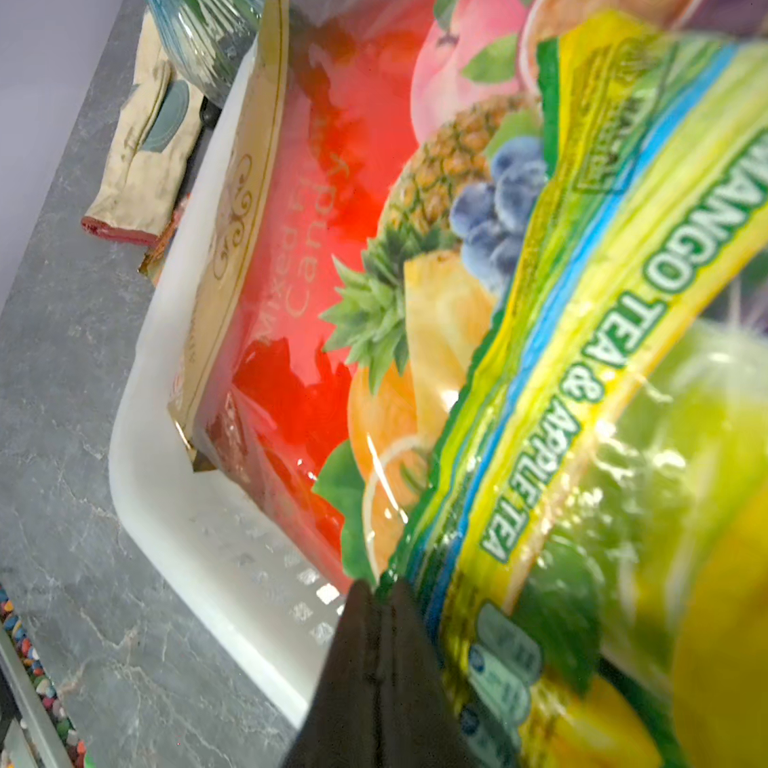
**Question:** I'm aiming for the green candy bag at pixel 705,376: left or right from here?
**Answer:** right

**Question:** From the hand camera, give the green candy bag at pixel 705,376's vertical offset from the gripper centerline. Use millimetres.
**Answer:** up: 58

